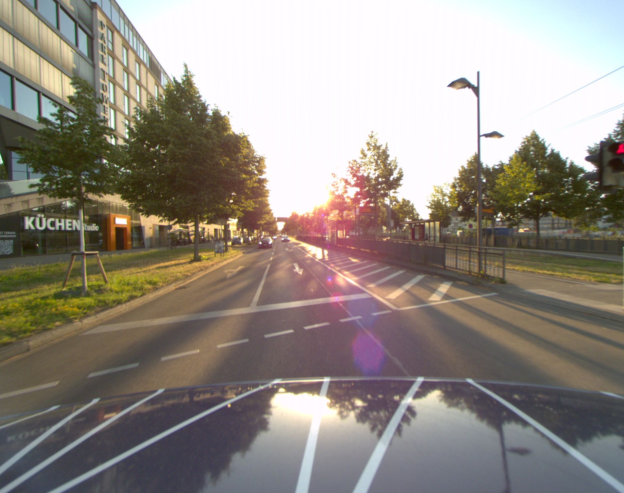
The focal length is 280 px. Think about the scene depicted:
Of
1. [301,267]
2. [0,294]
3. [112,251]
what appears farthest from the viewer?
[112,251]

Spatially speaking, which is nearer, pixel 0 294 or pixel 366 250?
pixel 0 294

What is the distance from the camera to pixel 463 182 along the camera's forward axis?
40.4 metres

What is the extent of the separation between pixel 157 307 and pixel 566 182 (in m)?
37.3

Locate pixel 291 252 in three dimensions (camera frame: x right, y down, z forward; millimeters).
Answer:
(-1888, 606, 26932)

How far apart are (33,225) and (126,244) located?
38.1 ft

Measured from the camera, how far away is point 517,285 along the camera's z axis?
7831 mm

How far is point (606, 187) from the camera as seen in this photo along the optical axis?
478cm

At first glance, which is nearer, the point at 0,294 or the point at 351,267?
the point at 0,294

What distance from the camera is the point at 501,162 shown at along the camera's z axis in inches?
1254

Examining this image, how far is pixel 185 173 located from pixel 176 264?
551cm

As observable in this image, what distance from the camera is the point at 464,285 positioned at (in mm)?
7950

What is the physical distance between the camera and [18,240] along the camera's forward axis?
832 inches

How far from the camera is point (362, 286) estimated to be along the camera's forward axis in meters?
8.92

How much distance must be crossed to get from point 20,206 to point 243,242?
3282cm

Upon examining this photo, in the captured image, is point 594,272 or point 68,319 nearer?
point 68,319

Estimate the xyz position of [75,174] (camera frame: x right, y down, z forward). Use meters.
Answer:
(-5.58, -1.72, 6.85)

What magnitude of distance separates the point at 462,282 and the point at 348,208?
787 inches

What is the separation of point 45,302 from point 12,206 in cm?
2062

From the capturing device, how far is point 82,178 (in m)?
7.52

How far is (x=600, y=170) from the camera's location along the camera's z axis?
15.6 ft

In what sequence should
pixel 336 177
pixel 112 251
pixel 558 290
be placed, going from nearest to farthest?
pixel 558 290 → pixel 336 177 → pixel 112 251

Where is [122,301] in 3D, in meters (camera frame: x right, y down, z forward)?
(-4.65, 1.34, 7.17)
